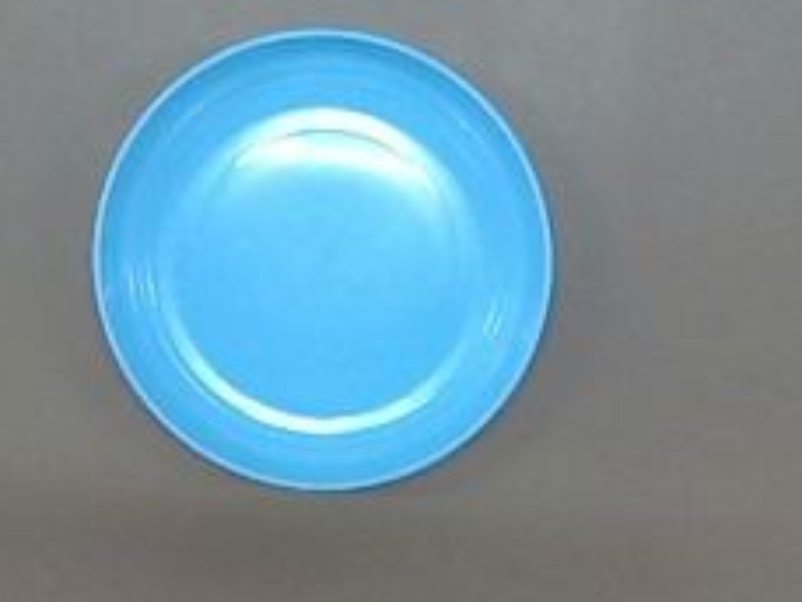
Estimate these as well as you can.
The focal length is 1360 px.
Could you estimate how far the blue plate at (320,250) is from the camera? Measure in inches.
Depth: 23.6 in.
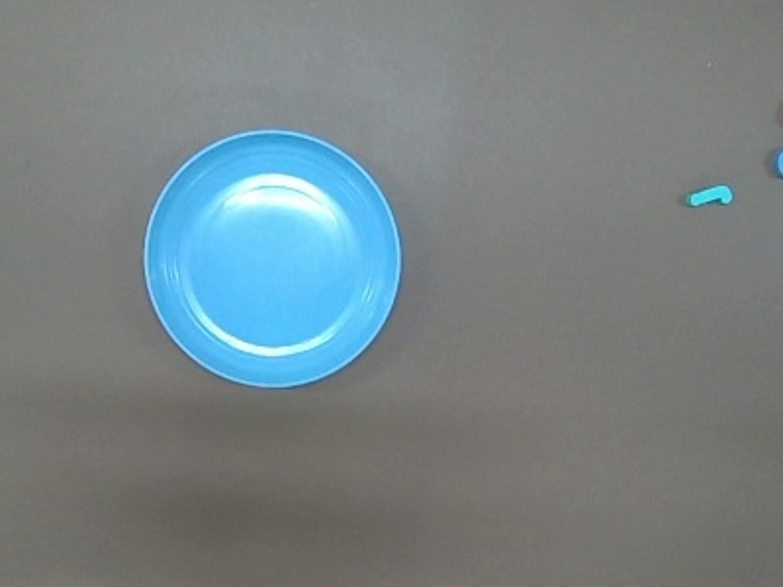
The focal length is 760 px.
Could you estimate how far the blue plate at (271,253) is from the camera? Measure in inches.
Depth: 23.6 in.
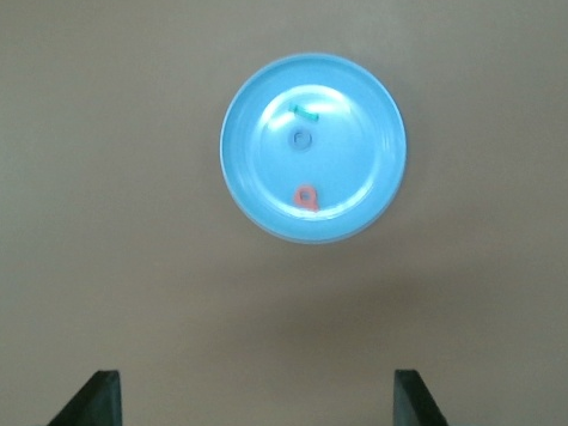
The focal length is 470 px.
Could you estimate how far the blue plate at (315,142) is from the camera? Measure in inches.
Depth: 19.8 in.
